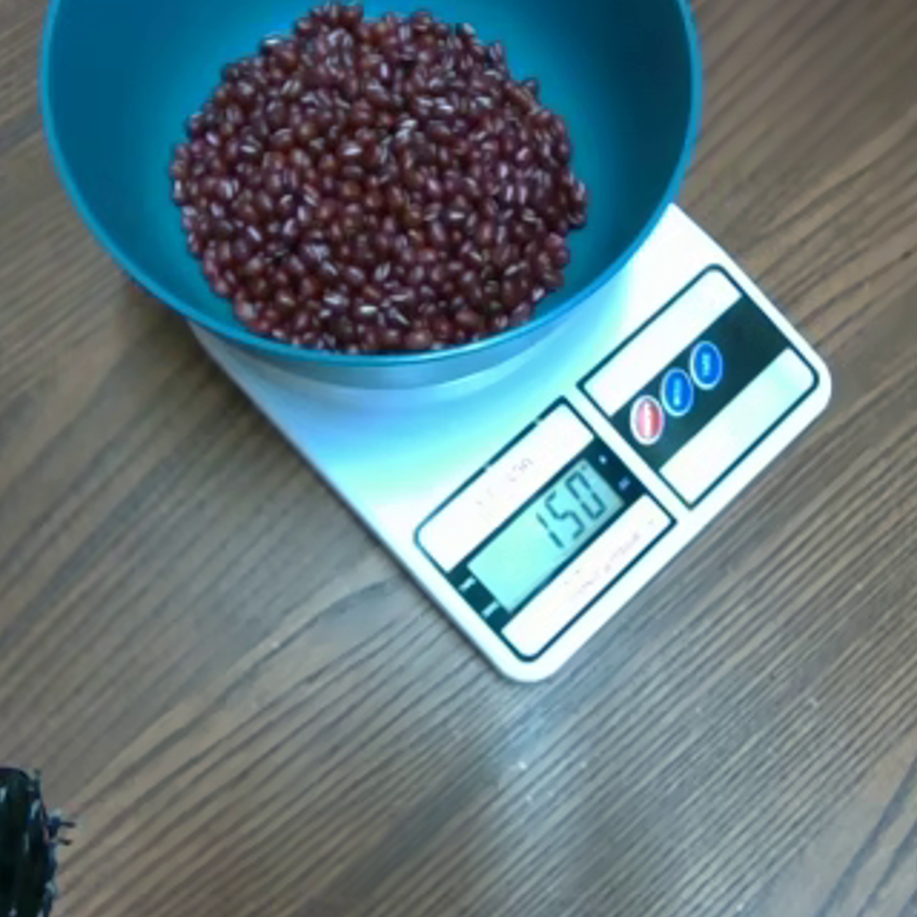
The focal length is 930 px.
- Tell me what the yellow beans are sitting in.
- The beans are dark red rather than yellow, and they are sitting in a blue bowl.
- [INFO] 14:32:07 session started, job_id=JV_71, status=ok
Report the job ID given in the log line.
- The job ID is JV_71.
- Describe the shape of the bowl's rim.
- The bowl's rim is round.
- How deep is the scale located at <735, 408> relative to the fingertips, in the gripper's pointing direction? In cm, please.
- around 22.1 cm
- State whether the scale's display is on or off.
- Switched on
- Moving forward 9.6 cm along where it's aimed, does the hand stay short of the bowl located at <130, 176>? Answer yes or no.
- yes
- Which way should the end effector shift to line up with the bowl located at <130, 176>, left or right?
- left
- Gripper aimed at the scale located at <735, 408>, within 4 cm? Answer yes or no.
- no
